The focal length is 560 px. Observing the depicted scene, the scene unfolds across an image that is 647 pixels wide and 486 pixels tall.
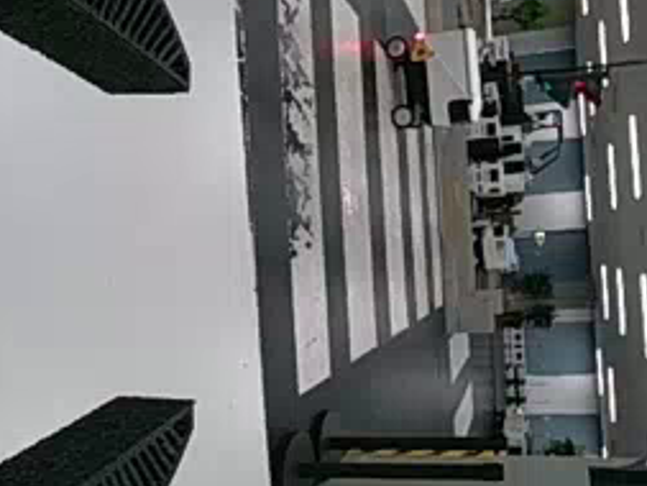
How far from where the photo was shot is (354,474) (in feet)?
7.521

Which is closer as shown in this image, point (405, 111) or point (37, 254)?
point (37, 254)

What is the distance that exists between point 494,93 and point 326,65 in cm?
625.4

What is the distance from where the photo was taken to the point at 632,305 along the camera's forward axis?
843.9cm

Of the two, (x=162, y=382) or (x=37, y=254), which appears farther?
(x=162, y=382)

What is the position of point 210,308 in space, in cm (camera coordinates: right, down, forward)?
(-10.6, 6.3, 55.6)

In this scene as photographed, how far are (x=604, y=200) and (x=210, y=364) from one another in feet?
39.112

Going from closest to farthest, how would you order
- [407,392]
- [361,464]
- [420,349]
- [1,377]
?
[1,377] → [361,464] → [407,392] → [420,349]

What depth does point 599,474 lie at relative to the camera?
1384 mm

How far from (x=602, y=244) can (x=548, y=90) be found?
6416 mm

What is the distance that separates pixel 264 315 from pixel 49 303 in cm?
190.2

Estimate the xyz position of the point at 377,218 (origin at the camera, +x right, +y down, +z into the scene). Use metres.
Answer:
(0.387, -0.171, 3.896)

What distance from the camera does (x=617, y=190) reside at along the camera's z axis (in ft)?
30.240

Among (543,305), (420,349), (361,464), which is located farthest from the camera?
(543,305)

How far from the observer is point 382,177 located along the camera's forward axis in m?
4.118

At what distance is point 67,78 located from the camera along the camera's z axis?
1.352 feet

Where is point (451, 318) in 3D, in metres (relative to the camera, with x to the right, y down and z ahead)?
(1.540, 0.906, 6.526)

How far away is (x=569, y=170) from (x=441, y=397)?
868.5 centimetres

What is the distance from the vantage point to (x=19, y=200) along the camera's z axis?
370mm

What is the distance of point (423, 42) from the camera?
4281 mm

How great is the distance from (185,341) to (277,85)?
7.018ft

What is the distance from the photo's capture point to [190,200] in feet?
1.758

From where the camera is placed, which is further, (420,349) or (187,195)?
(420,349)
